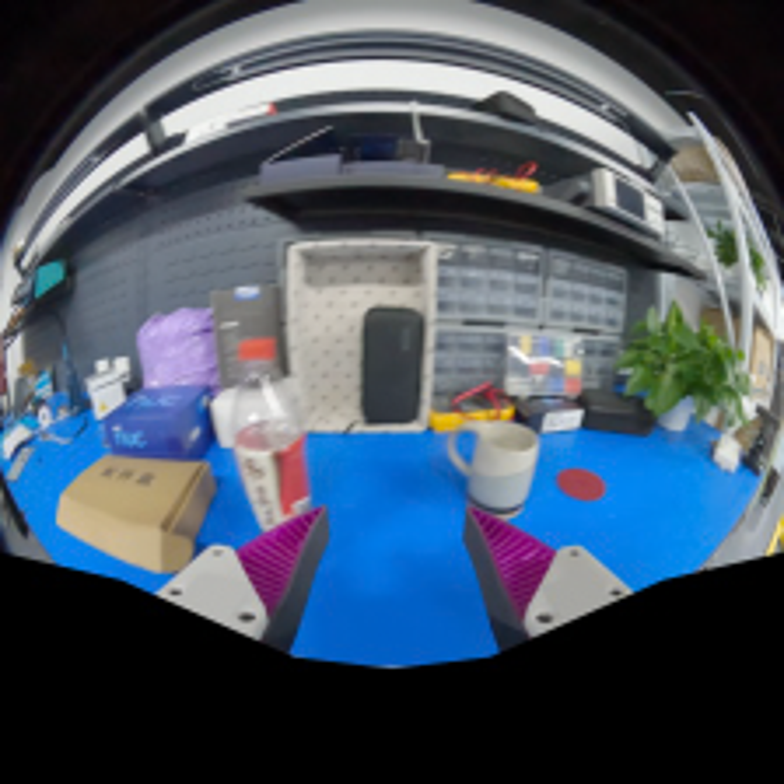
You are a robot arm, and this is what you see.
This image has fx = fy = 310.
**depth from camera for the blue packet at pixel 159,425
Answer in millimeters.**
about 367 mm

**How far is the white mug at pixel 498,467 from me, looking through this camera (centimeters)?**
about 32.5 cm

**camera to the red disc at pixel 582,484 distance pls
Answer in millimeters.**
about 394 mm

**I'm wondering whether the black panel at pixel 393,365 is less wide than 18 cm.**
yes

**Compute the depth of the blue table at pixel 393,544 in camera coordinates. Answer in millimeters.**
about 314 mm

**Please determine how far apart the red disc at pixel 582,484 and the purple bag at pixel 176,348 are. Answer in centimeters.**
about 78.6 cm

